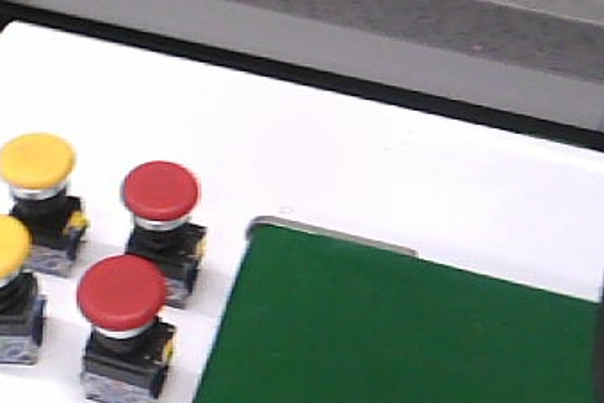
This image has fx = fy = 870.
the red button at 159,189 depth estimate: 415 millimetres.
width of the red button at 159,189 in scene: 35 millimetres.
